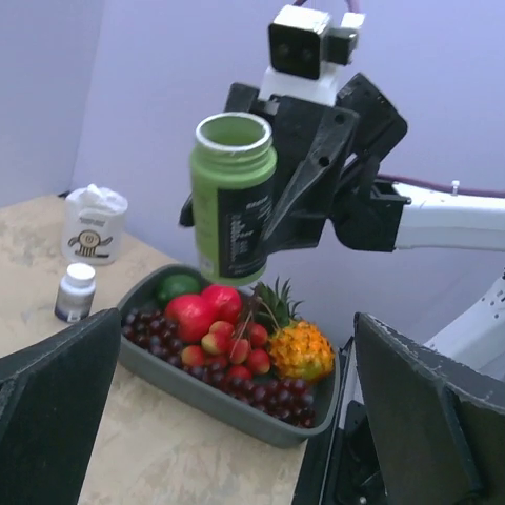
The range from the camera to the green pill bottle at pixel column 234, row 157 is 21 cm.
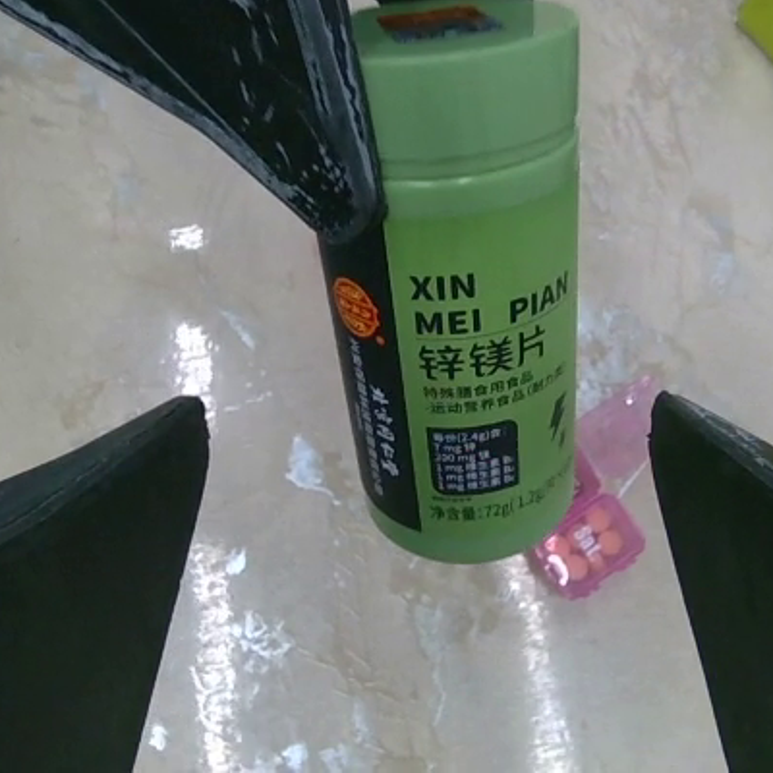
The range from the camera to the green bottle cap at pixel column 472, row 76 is 11 cm.
